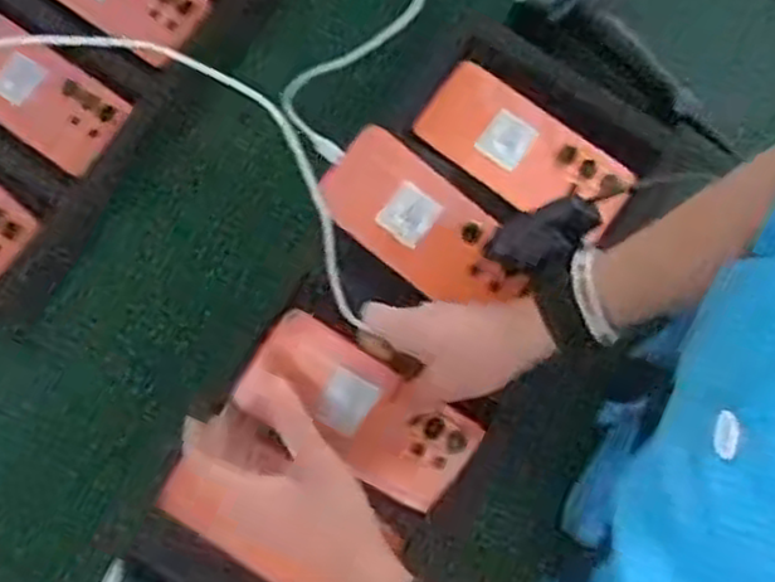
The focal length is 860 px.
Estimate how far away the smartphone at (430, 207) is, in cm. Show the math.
Edges: (344, 151), (517, 295)
Physical size across the line of sight ≈ 17.2 cm
Size in pixels = √((517 - 344)² + (295 - 151)²) = 225 px
Depth = focal length · physical size / size in pixels = 860 · 17.2 / 225 = 65.7 cm
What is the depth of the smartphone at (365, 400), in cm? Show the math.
Edges: (259, 347), (456, 478)
Physical size across the line of sight ≈ 16.4 cm
Size in pixels = √((456 - 259)² + (478 - 347)²) = 237 px
Depth = focal length · physical size / size in pixels = 860 · 16.4 / 237 = 59.5 cm
